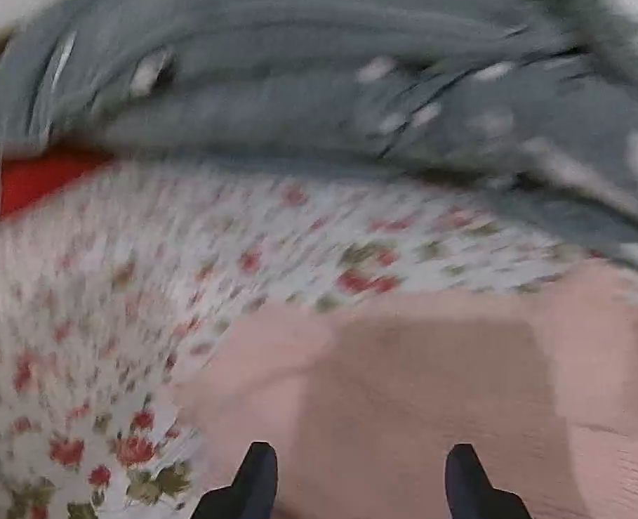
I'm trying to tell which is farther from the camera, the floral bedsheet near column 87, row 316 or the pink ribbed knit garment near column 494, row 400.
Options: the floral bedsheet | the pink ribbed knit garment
the floral bedsheet
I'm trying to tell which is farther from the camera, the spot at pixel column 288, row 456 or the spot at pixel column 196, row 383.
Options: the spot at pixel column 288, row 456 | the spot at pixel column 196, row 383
the spot at pixel column 196, row 383
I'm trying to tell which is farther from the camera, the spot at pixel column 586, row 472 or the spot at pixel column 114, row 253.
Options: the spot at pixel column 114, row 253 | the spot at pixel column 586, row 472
the spot at pixel column 114, row 253
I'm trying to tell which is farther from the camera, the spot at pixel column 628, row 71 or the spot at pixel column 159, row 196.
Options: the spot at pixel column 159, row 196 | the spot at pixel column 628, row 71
the spot at pixel column 159, row 196
